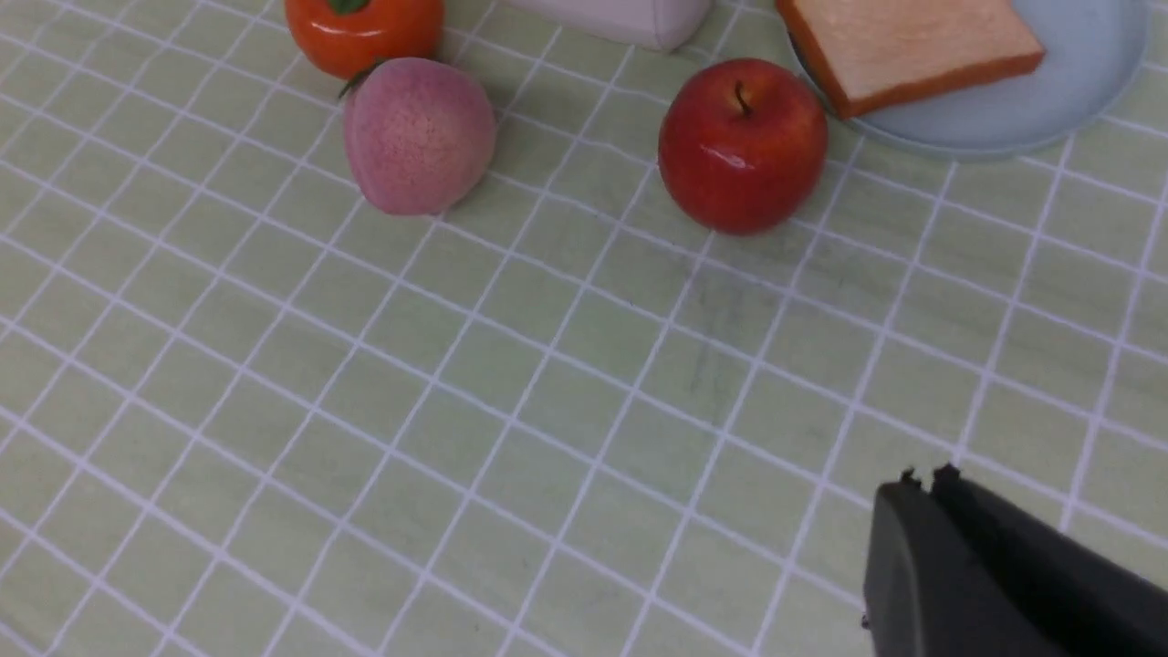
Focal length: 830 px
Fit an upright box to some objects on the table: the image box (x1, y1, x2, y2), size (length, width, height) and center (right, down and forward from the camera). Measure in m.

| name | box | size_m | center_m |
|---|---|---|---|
| red apple | [659, 58, 828, 235] | [0.072, 0.071, 0.070] | [0.077, -0.077, 0.407] |
| pink peach | [343, 57, 495, 215] | [0.075, 0.054, 0.076] | [-0.081, -0.091, 0.439] |

